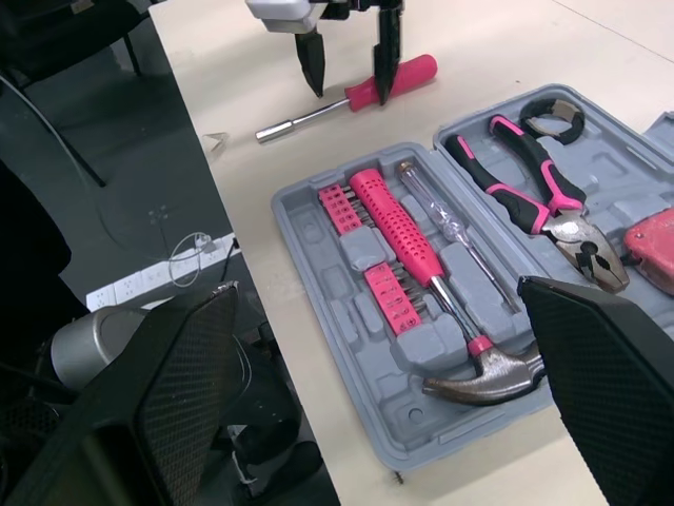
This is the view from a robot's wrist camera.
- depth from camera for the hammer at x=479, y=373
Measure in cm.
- Around 21.2 cm.
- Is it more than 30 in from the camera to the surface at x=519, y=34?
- No
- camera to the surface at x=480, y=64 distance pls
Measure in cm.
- 38.1 cm or so.
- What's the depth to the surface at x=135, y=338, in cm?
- About 7.1 cm.
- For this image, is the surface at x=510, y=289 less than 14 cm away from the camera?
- No
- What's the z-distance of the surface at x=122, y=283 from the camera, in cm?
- Close to 124.4 cm.
